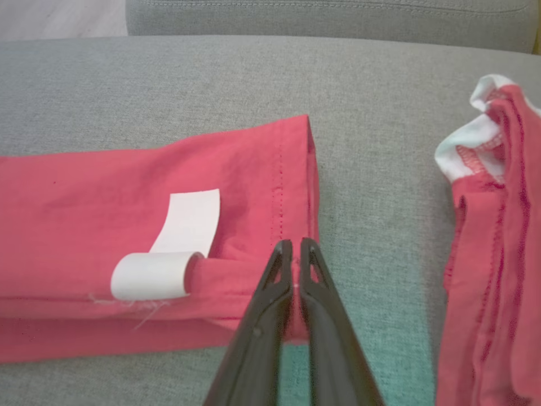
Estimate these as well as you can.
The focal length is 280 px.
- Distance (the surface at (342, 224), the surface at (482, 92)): 0.092 m
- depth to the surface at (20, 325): 0.127 m
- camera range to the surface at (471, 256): 0.096 m
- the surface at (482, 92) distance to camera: 0.128 m
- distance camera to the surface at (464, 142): 0.122 m
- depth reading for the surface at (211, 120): 0.192 m
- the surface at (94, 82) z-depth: 0.234 m
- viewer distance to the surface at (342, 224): 0.145 m
